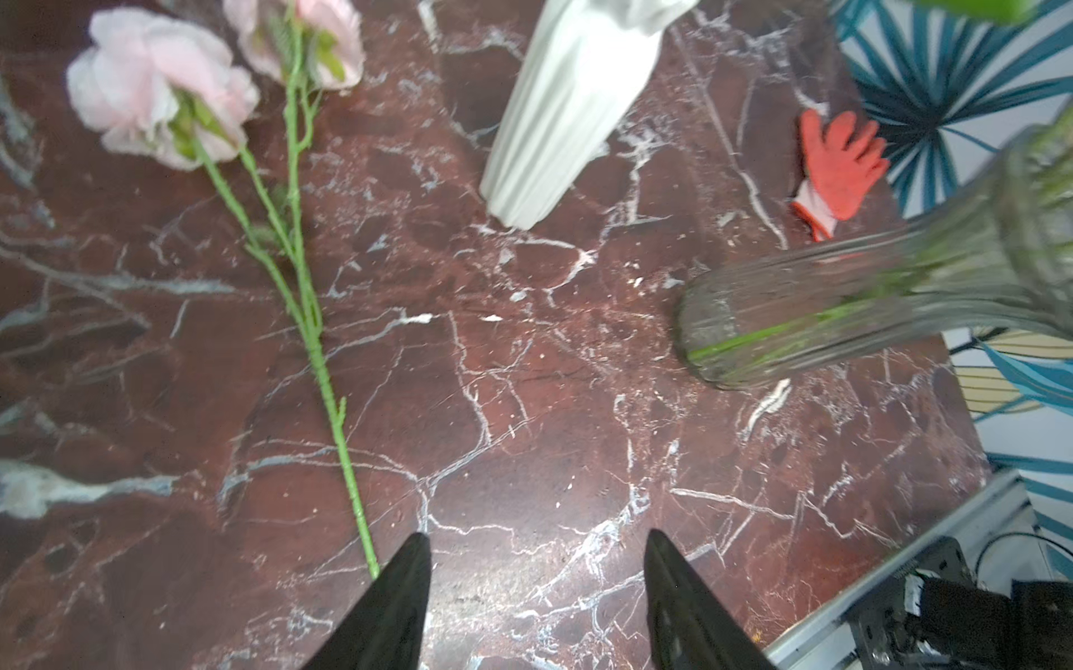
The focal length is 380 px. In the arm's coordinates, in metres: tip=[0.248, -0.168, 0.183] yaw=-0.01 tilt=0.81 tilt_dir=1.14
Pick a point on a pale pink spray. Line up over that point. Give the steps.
Pale pink spray: at (157, 82)
Spot straight below the gripper: (432, 477)
Error right in the picture ≈ -0.156 m
Error up in the picture ≈ 0.187 m
Picture right, in the arm's axes = (cos(yaw), sin(yaw)) = (cos(-0.01), sin(-0.01)) = (1.000, -0.010)
Picture up, in the arm's axes = (-sin(yaw), cos(yaw)) = (0.010, 1.000)
Move = error right · picture right + error up · picture up = -0.156 · (1.000, -0.010) + 0.187 · (0.010, 1.000) = (-0.154, 0.189) m
Target = tip + move = (0.248, -0.168) + (-0.154, 0.189) = (0.094, 0.021) m
Distance to move = √((-0.154)² + 0.189²) = 0.244 m
Already lined up (within 0.02 m)? 0.244 ≥ 0.02, so no
